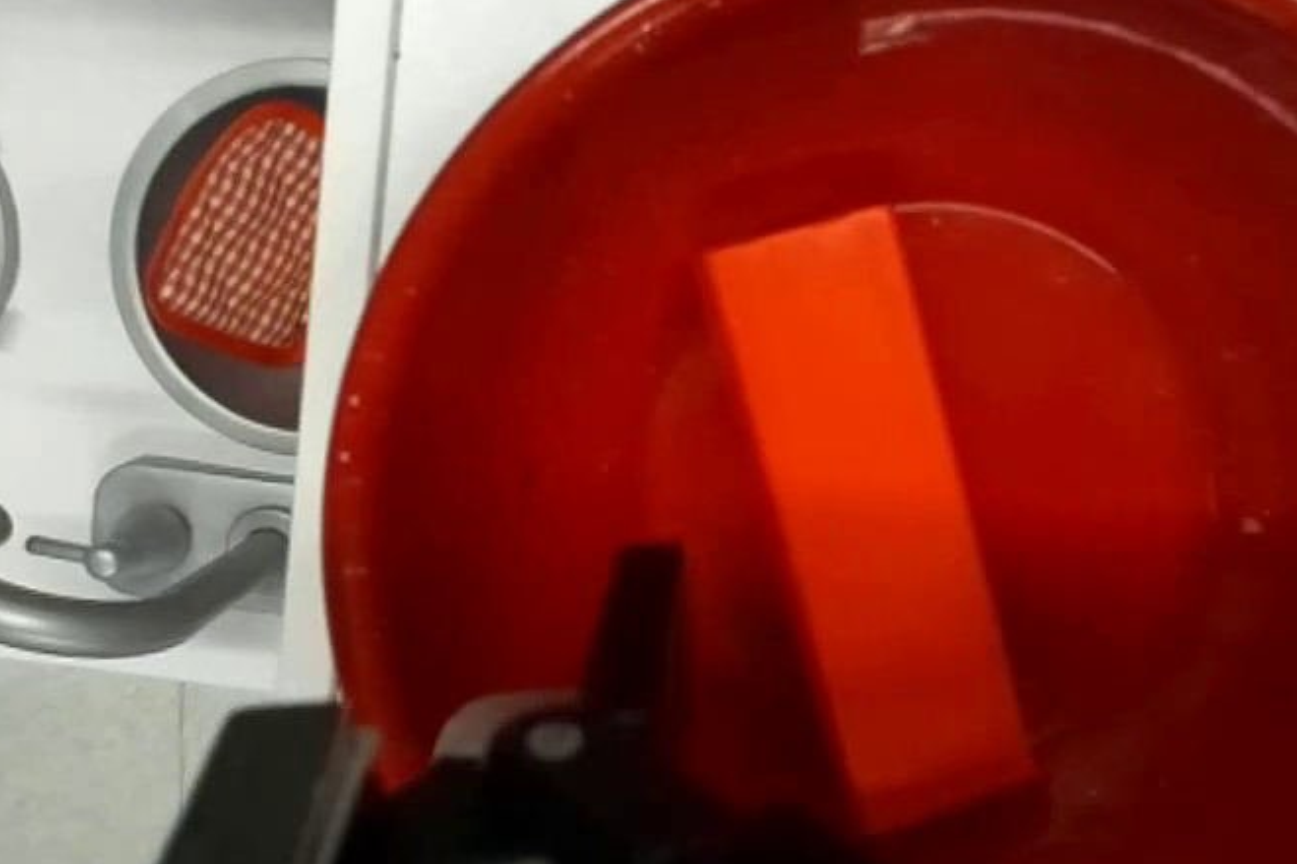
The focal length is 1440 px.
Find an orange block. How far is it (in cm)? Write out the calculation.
Location: (868, 522)
Edges: (797, 231), (949, 809)
Apparent size = sqrt((949 - 797)^2 + (809 - 231)^2) = 598 px
Actual size: about 9.0 cm
Depth = focal length * actual size / apparent size = 1440 * 9.0 / 598 = 21.7 cm
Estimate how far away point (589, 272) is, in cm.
20.5
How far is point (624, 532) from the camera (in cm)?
22.9
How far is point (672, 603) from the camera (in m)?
0.141
